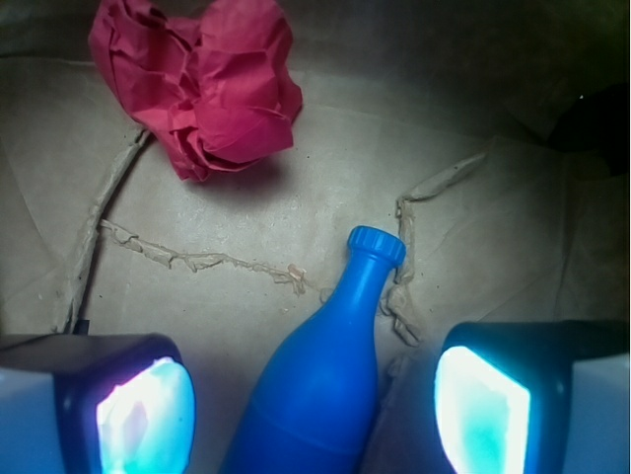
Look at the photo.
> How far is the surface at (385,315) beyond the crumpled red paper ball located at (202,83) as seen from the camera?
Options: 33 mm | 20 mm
33 mm
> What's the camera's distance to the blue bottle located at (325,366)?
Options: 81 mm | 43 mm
81 mm
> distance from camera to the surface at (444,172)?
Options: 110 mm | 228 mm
110 mm
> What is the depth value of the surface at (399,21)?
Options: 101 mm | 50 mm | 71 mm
101 mm
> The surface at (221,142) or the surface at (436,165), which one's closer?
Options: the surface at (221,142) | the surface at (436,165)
the surface at (221,142)
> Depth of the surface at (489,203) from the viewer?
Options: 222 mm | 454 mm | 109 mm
109 mm
